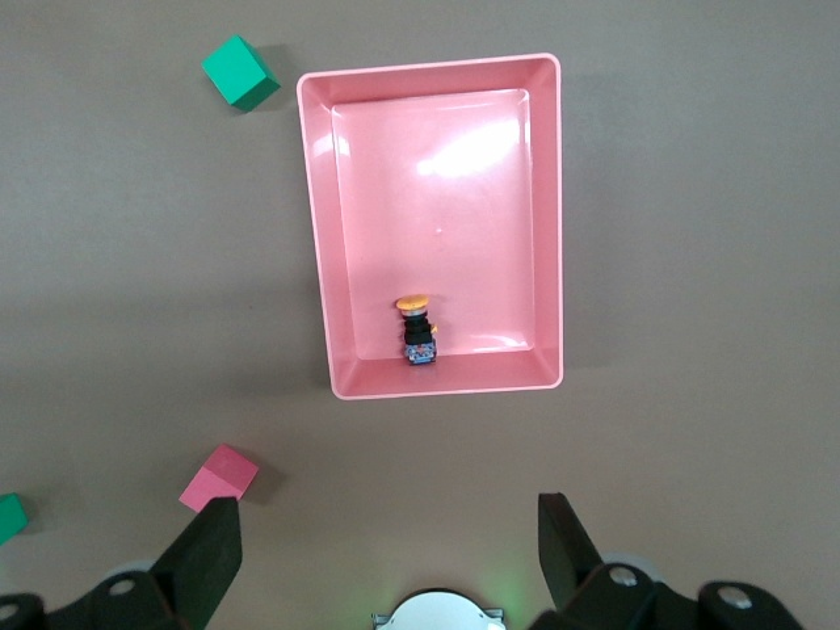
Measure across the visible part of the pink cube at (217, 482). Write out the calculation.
Real span: about 5.9 cm
Edges: (200, 470), (240, 499)
Span in the image = sqrt((240 - 200)^2 + (499 - 470)^2) = 49 px
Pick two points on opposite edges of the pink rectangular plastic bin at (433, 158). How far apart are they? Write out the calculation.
Real span: about 32.4 cm
Edges: (427, 64), (453, 391)
Span in the image = sqrt((453 - 427)^2 + (391 - 64)^2) = 328 px
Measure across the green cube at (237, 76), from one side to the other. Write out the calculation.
Real span: about 5.4 cm
Edges: (219, 91), (260, 58)
Span in the image = sqrt((260 - 219)^2 + (91 - 58)^2) = 53 px
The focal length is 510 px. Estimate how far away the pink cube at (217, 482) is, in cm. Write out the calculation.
Depth = focal length * real span / span in the image = 510 * 5.9 / 49 = 61.4 cm
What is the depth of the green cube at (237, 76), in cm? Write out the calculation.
Depth = focal length * real span / span in the image = 510 * 5.4 / 53 = 52.0 cm
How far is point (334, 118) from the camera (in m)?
0.564
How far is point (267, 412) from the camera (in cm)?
65.4
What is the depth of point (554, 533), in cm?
12.9
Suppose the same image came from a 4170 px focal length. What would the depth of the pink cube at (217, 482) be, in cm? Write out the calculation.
Depth = focal length * real span / span in the image = 4170 * 5.9 / 49 = 502.1 cm
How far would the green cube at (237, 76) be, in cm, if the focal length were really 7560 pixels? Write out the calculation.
Depth = focal length * real span / span in the image = 7560 * 5.4 / 53 = 770.3 cm
